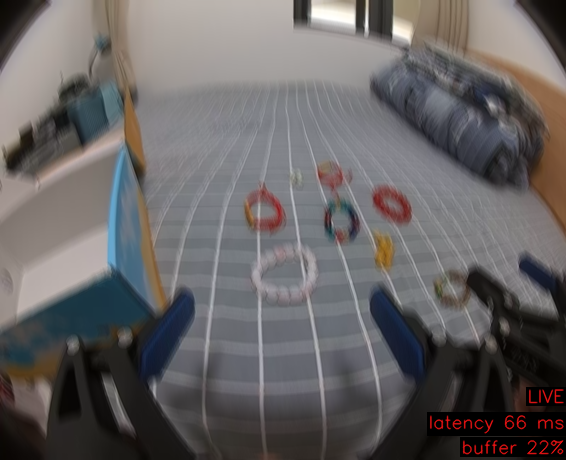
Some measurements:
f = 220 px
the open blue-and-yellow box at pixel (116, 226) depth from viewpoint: 4.9 inches
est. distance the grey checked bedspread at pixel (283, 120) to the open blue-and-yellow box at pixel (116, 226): 27.3 inches
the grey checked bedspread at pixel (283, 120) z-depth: 27.1 inches
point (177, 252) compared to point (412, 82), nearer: point (177, 252)
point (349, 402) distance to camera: 5.2 inches
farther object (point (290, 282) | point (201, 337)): point (290, 282)
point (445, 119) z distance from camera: 20.8 inches
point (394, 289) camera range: 8.6 inches
